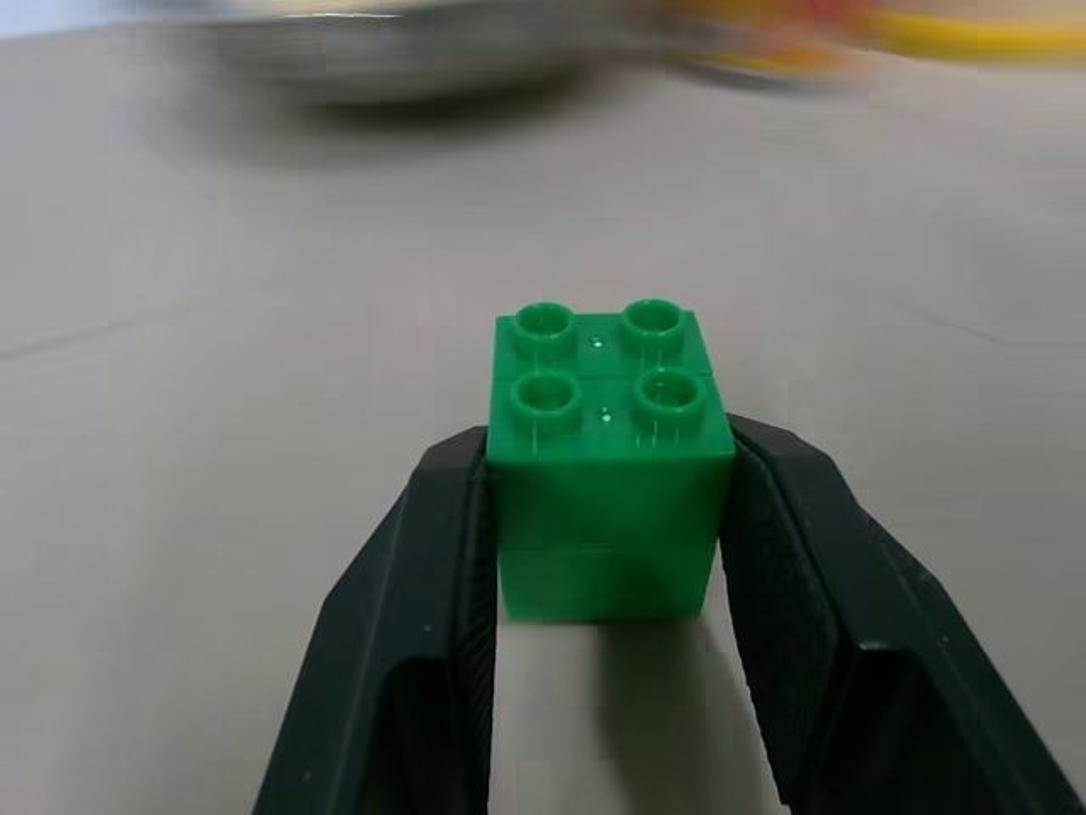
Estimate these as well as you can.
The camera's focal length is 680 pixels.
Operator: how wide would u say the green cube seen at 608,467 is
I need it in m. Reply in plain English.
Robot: The breadth of the green cube seen at 608,467 is about 0.030 meters.
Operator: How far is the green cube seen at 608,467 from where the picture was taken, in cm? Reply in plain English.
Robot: The range from the camera to the green cube seen at 608,467 is 8.5 centimeters.
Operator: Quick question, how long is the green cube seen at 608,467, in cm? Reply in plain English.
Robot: End to end, the green cube seen at 608,467 spans about 4.7 centimeters.
